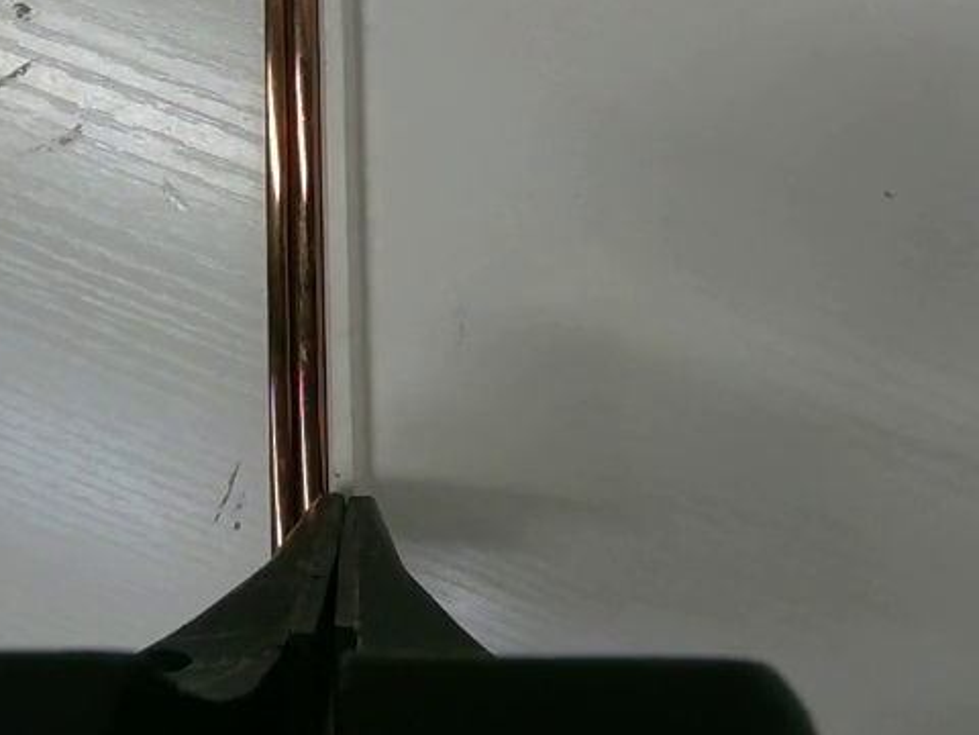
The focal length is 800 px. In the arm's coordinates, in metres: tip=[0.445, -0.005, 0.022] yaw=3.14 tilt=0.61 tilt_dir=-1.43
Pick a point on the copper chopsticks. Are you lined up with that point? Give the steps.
Copper chopsticks: pixel (296, 233)
Where the gripper would land if it went straight down: (350, 499)
Error right in the picture ≈ -0.009 m
Error up in the picture ≈ 0.051 m
Picture right, in the arm's axes = (cos(yaw), sin(yaw)) = (cos(3.14), sin(3.14)) = (-1.000, 0.002)
Picture up, in the arm's axes = (-sin(yaw), cos(yaw)) = (-0.002, -1.000)
Move = error right * picture right + error up * picture up = -0.009 * (-1.000, 0.002) + 0.051 * (-0.002, -1.000) = (0.009, -0.051) m
Goal = tip + move = (0.445, -0.005) + (0.009, -0.051) = (0.454, -0.056) m
Distance to move = sqrt(0.009^2 + (-0.051)^2) = 0.052 m
Lined up (within 0.02 m)? 0.052 >= 0.02, so no
